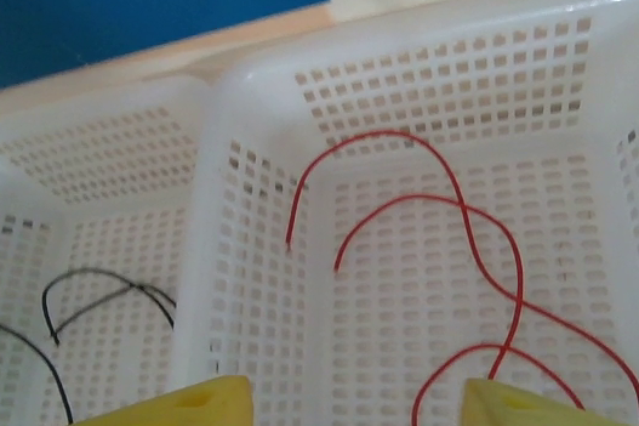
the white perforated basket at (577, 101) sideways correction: Right by 0.134 meters.
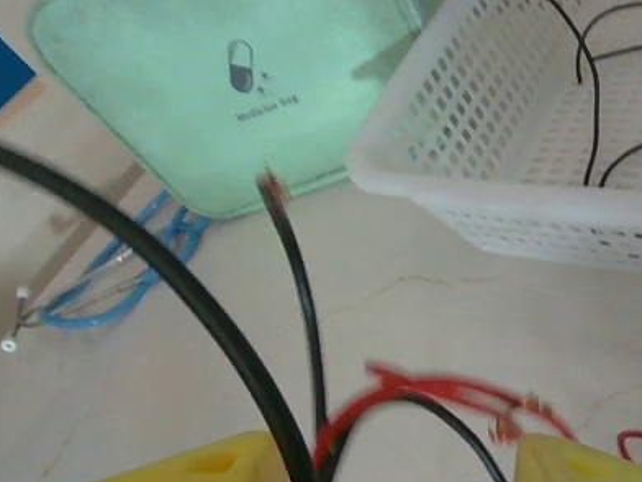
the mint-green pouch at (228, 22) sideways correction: Left by 0.112 meters.
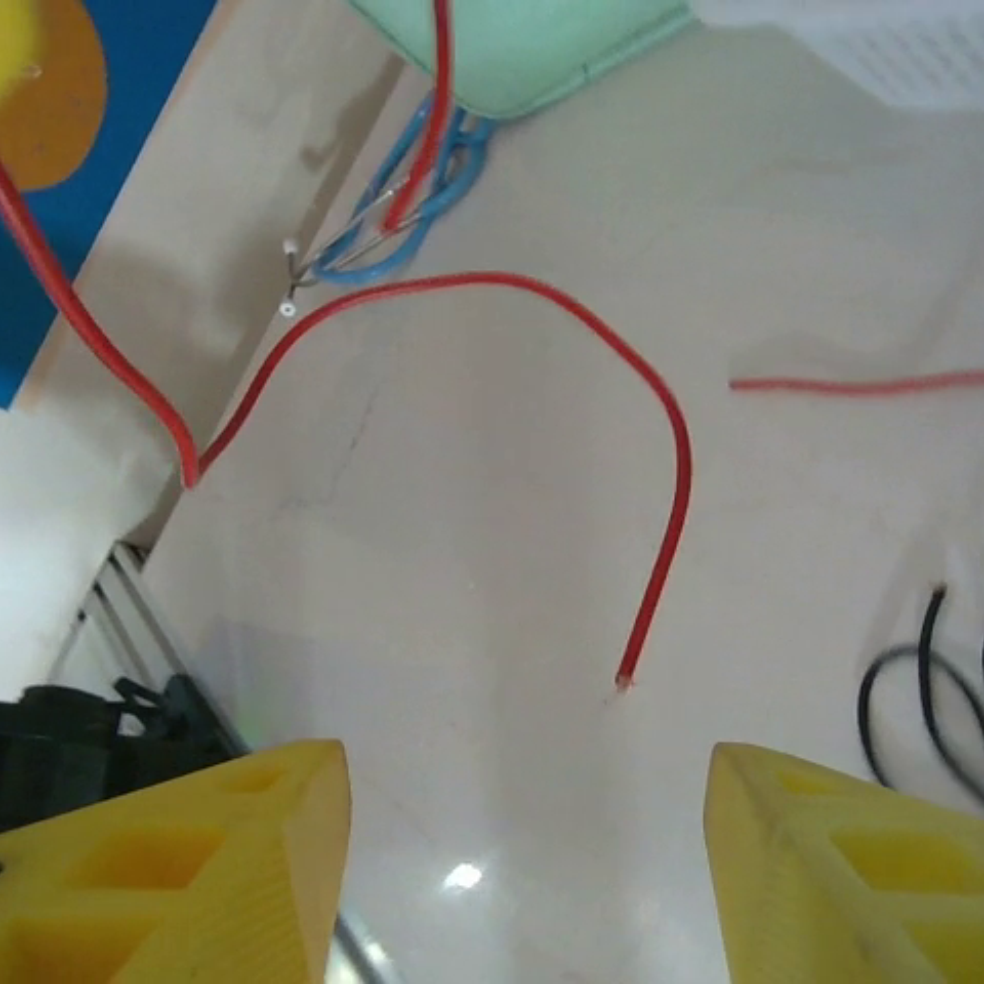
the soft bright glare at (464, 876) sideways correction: Left by 0.026 meters.
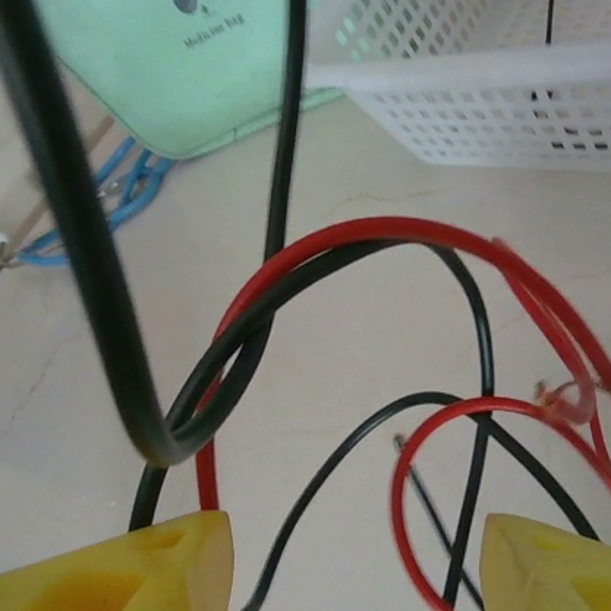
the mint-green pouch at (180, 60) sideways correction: Left by 0.131 meters.
